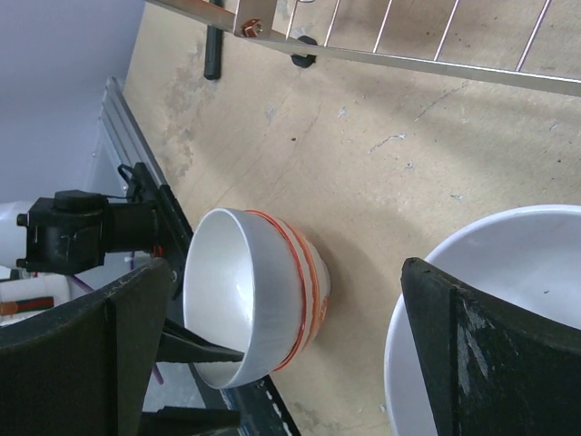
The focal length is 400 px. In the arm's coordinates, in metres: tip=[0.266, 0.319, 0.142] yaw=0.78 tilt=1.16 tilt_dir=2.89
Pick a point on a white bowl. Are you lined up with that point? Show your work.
White bowl: pixel (258, 285)
Where the gripper would land if lowered vertically: (451, 251)
Offset right in the picture ≈ -0.063 m
Offset up in the picture ≈ -0.018 m
Picture right, in the arm's axes = (cos(yaw), sin(yaw)) = (cos(0.78), sin(0.78)) = (0.711, 0.703)
Picture up, in the arm's axes = (-sin(yaw), cos(yaw)) = (-0.703, 0.711)
Move = offset right × picture right + offset up × picture up = -0.063 × (0.711, 0.703) + (-0.018) × (-0.703, 0.711) = (-0.032, -0.057) m
Goal = tip + move = (0.266, 0.319) + (-0.032, -0.057) = (0.234, 0.262) m
Distance to move = √((-0.032)² + (-0.057)²) = 0.065 m
Lined up (within 0.02 m)? 0.065 ≥ 0.02, so no
